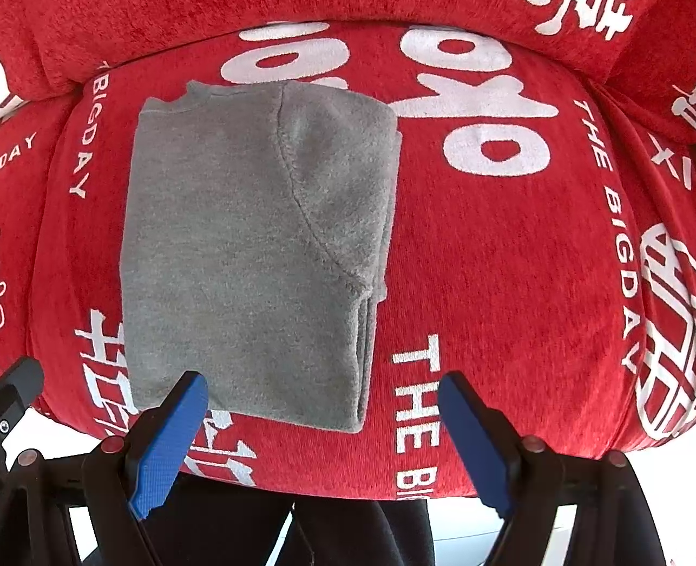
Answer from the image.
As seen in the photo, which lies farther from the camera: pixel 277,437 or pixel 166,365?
Pixel 277,437
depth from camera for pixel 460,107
11.4 inches
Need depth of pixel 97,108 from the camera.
12.0 inches
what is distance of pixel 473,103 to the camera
11.4 inches
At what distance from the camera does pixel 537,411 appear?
10.7 inches
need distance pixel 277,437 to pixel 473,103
14.9 inches
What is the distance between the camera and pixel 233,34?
11.8 inches
